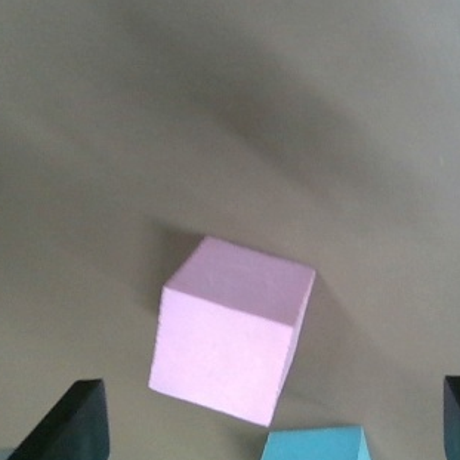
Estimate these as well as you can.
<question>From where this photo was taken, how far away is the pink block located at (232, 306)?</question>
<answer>approximately 25.4 cm</answer>
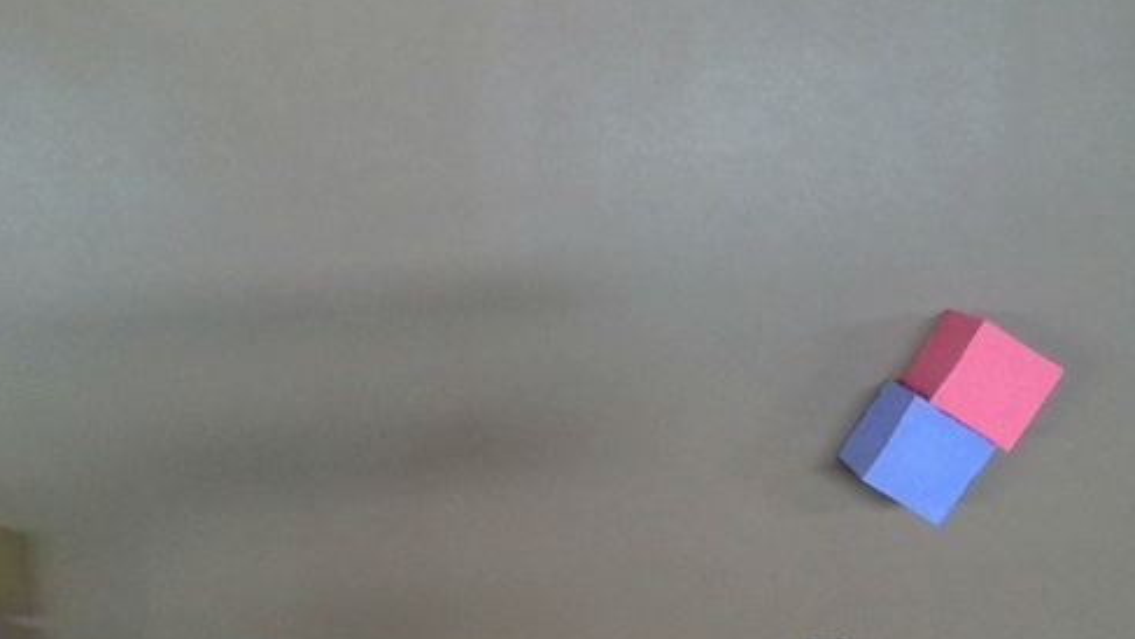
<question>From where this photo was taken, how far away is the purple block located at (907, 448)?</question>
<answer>approximately 54.4 cm</answer>
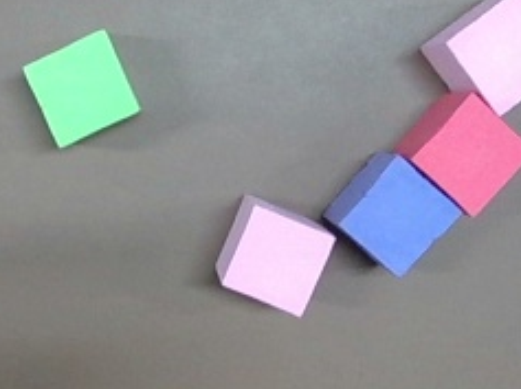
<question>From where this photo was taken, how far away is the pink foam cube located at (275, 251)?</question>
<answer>approximately 57.3 cm</answer>
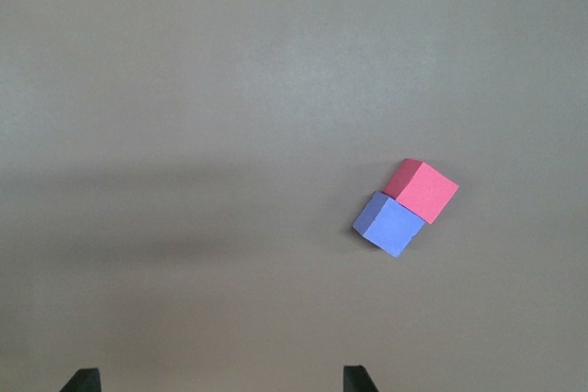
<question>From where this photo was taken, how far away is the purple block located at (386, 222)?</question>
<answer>approximately 53.3 cm</answer>
